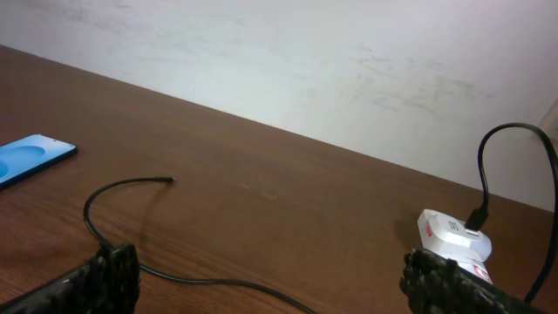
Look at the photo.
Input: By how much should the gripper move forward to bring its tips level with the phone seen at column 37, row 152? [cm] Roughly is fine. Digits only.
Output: 27
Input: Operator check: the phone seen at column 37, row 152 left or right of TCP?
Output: left
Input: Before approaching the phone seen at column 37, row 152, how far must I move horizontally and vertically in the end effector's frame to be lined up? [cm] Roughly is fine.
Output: 32 to the left; 8 down
